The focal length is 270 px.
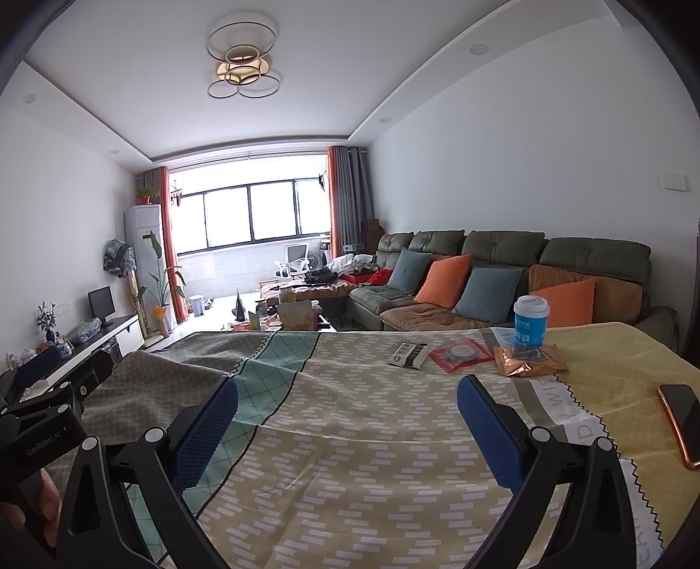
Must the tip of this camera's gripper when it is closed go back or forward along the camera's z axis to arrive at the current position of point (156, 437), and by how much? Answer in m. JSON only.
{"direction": "back", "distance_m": 0.074}

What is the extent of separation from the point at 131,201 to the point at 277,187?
2736 millimetres

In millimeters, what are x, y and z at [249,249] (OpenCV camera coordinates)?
(-1765, -948, 4635)

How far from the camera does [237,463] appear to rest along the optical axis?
18.8cm

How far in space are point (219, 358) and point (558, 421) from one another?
44.1 cm

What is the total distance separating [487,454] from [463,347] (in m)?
0.314

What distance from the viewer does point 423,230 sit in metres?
2.694

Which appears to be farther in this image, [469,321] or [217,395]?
[469,321]

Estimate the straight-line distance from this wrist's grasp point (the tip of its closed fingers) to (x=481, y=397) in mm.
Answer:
66

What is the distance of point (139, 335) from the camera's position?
2.262 m

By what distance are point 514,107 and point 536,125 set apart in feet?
0.826

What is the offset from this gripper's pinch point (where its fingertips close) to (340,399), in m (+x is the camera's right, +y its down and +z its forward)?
(-0.007, 0.071, 0.150)

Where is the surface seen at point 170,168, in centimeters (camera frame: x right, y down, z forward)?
(-256.1, -193.3, 295.6)

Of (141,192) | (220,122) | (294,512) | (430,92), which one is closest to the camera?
(294,512)

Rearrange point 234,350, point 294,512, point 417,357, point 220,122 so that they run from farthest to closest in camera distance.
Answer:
point 220,122 > point 234,350 > point 417,357 > point 294,512

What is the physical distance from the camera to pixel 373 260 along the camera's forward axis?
3.088 m

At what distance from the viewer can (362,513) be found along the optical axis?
141 millimetres

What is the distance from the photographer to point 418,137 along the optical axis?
8.017 ft

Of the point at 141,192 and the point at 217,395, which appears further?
the point at 141,192

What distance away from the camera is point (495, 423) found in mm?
70

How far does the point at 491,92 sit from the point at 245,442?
7.948ft

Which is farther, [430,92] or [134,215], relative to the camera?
[134,215]

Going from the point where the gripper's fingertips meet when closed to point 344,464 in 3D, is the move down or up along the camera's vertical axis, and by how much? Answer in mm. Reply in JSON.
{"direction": "down", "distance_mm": 94}

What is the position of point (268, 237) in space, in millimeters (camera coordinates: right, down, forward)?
(-1455, -1198, 4821)

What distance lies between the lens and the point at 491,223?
5.791ft

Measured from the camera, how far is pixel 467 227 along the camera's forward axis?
2.036m

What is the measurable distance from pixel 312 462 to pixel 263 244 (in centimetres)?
489.6
